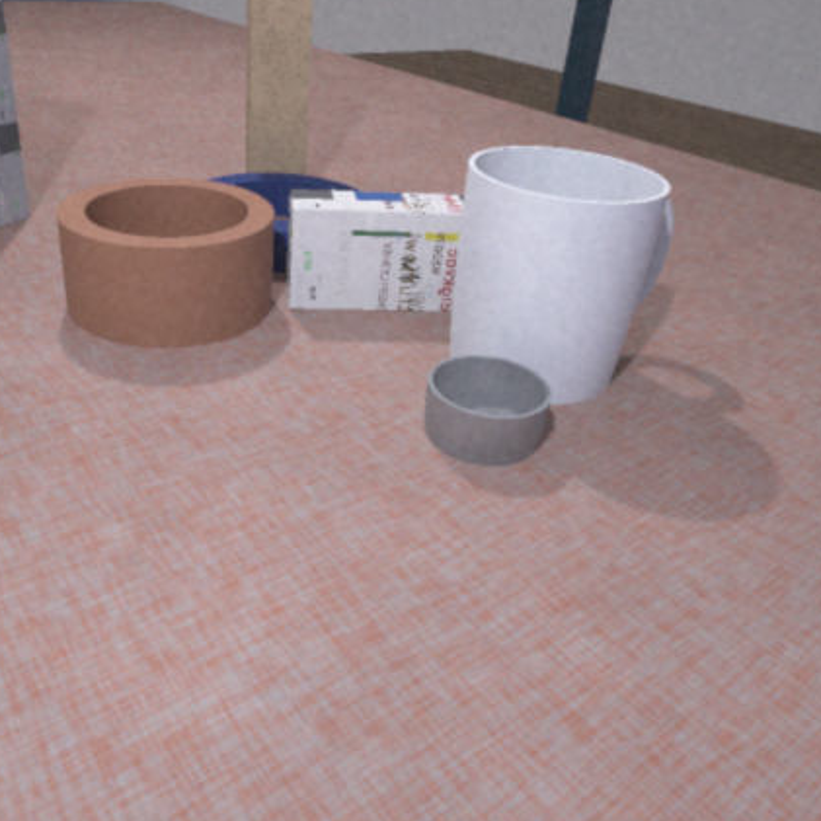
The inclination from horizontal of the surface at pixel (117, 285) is 90°.
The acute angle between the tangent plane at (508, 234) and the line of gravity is 1°.
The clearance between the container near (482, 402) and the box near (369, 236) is 3 inches.
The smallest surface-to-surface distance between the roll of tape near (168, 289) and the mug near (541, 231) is 3 inches.
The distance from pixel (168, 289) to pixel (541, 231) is 6 inches.
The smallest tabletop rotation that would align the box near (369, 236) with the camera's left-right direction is 10°.
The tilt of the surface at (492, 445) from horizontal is 86°.
